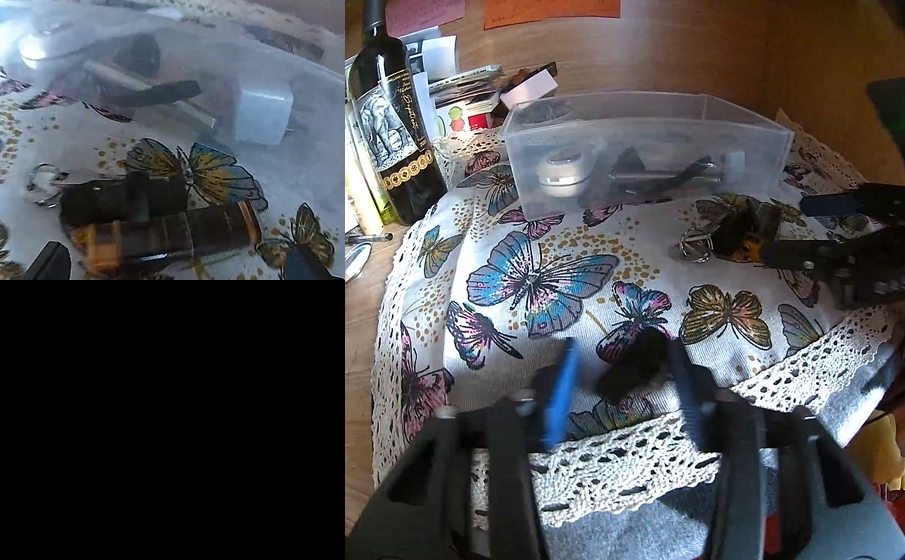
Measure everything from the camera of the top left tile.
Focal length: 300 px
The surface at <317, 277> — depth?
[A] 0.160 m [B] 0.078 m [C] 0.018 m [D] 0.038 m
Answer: B
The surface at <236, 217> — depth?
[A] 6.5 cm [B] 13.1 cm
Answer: B
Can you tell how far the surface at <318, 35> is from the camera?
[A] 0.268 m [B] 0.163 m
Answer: A
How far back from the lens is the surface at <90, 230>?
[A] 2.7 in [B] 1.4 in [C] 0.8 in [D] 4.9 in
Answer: D
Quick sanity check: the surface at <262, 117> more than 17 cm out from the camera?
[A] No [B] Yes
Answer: A
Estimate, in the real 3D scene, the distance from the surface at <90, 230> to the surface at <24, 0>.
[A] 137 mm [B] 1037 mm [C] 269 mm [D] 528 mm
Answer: A
